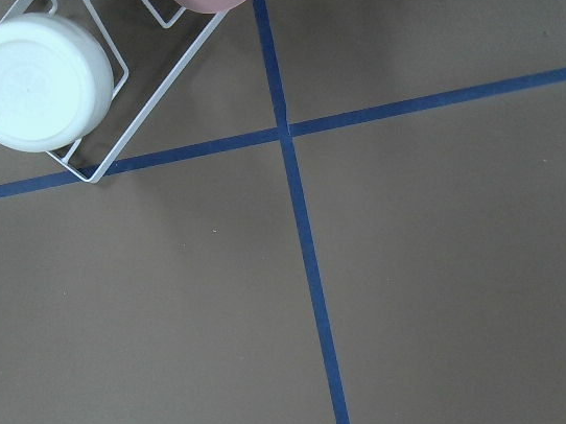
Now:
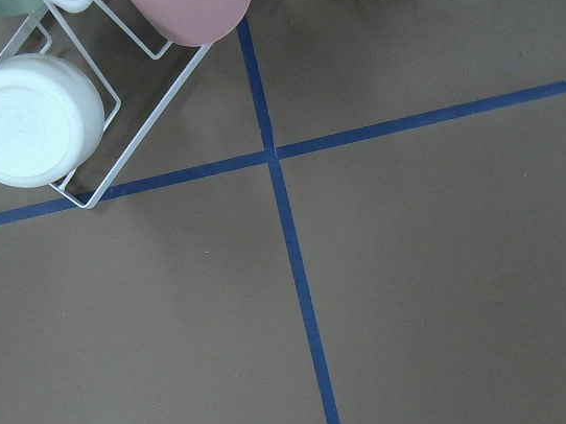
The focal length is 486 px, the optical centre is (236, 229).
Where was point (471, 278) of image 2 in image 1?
[486, 264]
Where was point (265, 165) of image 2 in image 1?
[277, 142]
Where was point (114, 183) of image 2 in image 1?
[119, 157]
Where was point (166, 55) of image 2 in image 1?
[177, 24]
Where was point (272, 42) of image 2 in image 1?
[288, 14]
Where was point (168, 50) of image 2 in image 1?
[180, 18]
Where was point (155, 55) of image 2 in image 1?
[165, 24]
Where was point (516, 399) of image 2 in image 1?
[527, 389]
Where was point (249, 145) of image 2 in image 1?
[261, 121]
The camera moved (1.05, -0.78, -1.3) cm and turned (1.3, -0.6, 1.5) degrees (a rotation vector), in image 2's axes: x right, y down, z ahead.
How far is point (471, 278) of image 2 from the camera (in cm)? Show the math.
Match in image 1: (486, 264)
Lens distortion: small
Corrected for the turn = (486, 264) rotated by (-1.3, 0.6, -1.5) degrees = (494, 269)
Shift in x = 494 - 471 = 23 px
Pixels from centre = 494 - 236 = 258 px
Depth = (focal length * move right - pixels from centre * move ahead) / shift = (486 * 1.05 - 258 * (-1.3)) / 23 = (510.3 - (-335.4)) / 23 = 845.7 / 23 = 36.8 cm
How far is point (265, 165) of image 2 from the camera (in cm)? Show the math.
Match in image 1: (277, 142)
Lens distortion: small
Corrected for the turn = (277, 142) rotated by (-1.3, 0.6, -1.5) degrees = (280, 152)
Shift in x = 280 - 265 = 15 px
Pixels from centre = 280 - 236 = 44 px
Depth = (focal length * move right - pixels from centre * move ahead) / shift = (486 * 1.05 - 44 * (-1.3)) / 15 = (510.3 - (-57.2)) / 15 = 567.5 / 15 = 37.8 cm
